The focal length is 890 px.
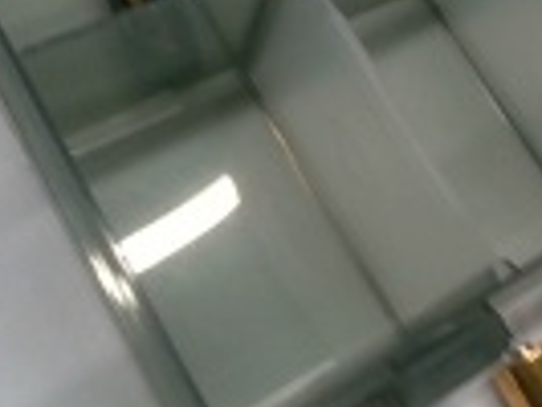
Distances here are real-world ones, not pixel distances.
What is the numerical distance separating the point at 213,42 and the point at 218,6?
1.5cm

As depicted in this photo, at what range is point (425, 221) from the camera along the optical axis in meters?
0.143

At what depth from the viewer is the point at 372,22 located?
0.192m

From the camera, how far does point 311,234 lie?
0.172m

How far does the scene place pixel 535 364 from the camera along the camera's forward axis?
16.3 centimetres

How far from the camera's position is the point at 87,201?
0.121 m

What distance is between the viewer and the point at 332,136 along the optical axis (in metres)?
0.158

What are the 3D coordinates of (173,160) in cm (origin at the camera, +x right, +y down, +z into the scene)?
(-1.9, -0.8, 17.1)

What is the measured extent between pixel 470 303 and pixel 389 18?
8.3 cm

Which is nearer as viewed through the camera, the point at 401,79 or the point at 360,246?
the point at 360,246

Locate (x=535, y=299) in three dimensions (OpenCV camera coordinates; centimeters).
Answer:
(5.4, 1.9, 17.9)

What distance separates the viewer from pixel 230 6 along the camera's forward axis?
15.0cm

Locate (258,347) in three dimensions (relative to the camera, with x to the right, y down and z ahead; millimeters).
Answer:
(-2, 26, 163)

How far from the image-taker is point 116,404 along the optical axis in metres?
0.154

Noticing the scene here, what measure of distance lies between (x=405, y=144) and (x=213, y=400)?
58 mm

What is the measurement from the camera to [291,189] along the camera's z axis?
174 mm

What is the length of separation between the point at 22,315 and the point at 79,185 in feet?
0.145
